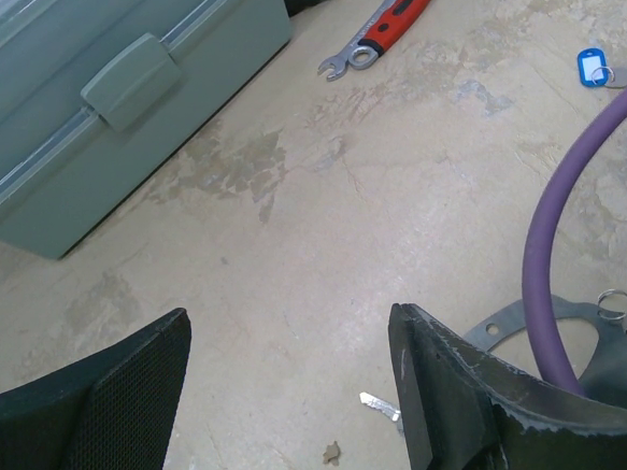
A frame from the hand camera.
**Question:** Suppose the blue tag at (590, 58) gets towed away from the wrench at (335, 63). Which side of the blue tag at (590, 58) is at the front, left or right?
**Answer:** Right

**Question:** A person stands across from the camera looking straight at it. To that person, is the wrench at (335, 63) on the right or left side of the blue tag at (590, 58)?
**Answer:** Right

